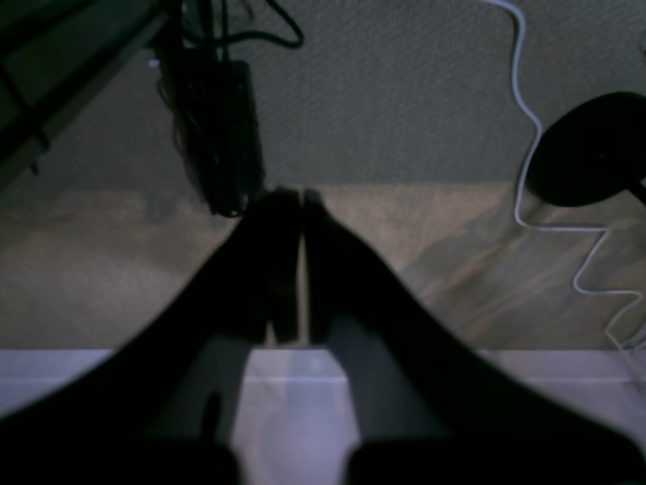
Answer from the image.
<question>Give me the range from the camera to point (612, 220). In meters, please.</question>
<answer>Around 0.422 m</answer>
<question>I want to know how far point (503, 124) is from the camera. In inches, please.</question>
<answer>Around 13.3 in</answer>
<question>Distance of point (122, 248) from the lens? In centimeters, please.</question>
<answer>Around 38.5 cm</answer>
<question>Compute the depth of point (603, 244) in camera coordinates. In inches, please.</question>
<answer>Around 17.5 in</answer>
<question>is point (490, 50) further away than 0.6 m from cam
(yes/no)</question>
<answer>No</answer>
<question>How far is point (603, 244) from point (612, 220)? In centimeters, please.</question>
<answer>Around 3.5 cm</answer>
